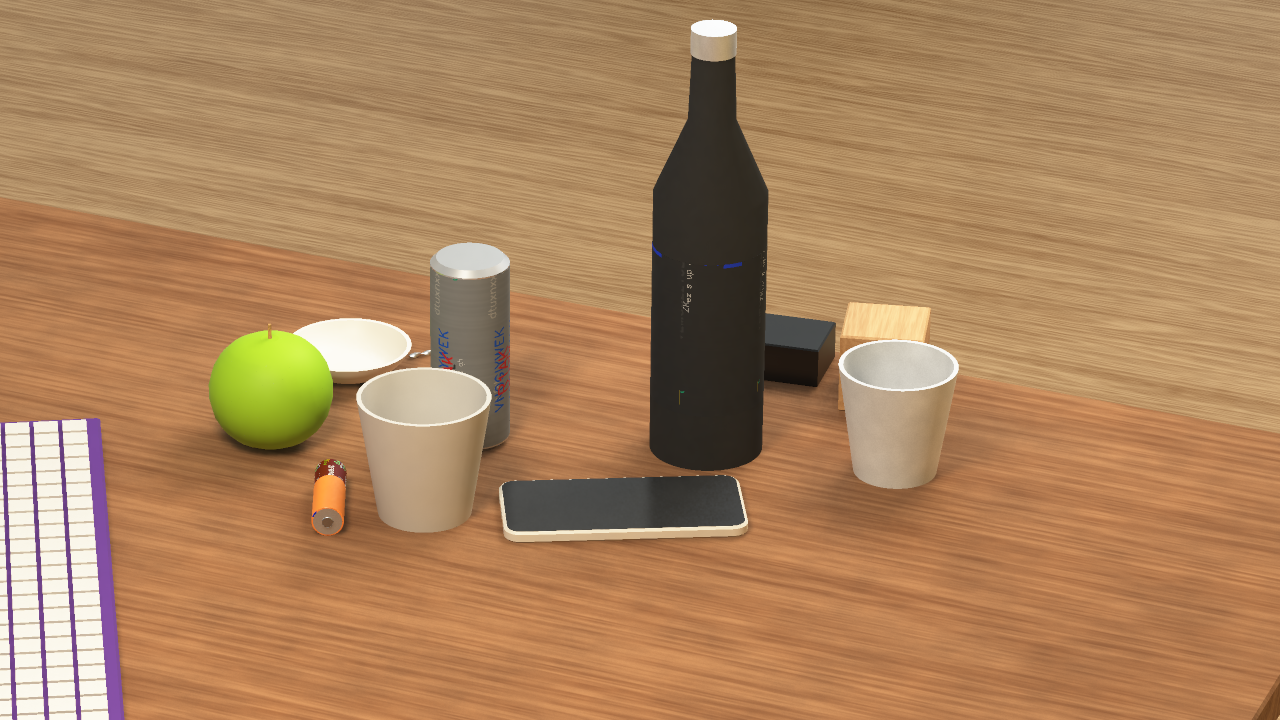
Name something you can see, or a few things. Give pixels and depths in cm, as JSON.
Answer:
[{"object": "battery", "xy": [329, 497], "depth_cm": 324.7}, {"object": "can", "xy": [474, 324], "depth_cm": 331.0}]

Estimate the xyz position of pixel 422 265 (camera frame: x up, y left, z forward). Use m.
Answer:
(0.101, 0.233, 5.379)

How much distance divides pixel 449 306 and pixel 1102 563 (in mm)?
462

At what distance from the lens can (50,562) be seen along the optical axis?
3169 mm

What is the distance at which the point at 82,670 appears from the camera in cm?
304.3

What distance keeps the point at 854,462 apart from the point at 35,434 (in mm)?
545

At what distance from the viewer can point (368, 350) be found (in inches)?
137.24

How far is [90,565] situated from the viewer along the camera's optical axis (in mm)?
3166

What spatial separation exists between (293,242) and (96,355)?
1.948 m

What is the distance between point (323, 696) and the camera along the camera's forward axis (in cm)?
305.2

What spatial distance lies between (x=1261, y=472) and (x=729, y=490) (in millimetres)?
360

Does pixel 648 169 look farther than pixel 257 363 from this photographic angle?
Yes

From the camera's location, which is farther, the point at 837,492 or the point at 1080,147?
the point at 1080,147

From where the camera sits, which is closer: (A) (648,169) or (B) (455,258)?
(B) (455,258)

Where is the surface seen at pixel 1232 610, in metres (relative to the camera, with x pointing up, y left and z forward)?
(-0.158, -0.374, 3.166)

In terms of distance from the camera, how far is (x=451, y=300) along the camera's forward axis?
3.305 metres

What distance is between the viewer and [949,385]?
3.289 meters

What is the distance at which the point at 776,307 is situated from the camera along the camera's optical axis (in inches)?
208.36
